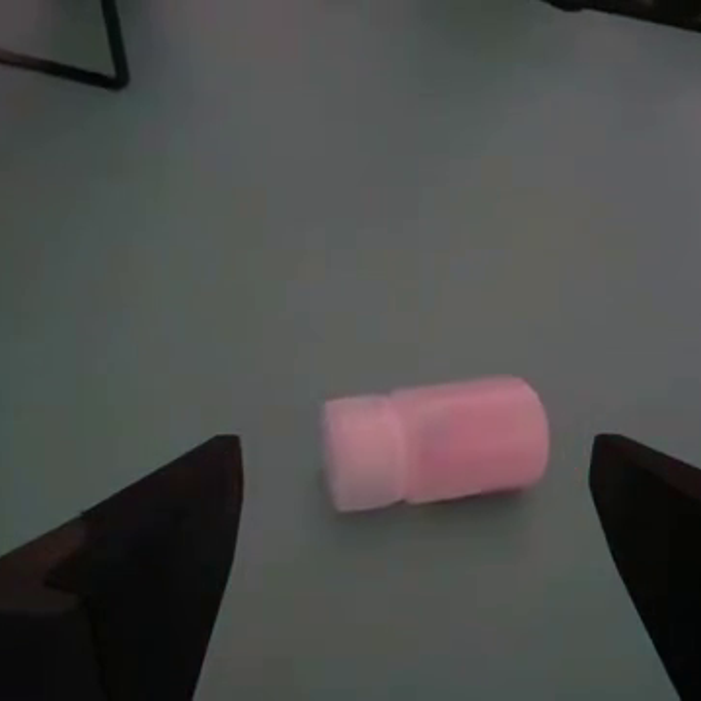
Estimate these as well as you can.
* **lateral move to align with the white bottle near (433,442):** 1.0 cm to the right
* **viewer distance to the white bottle near (433,442):** 17.6 cm
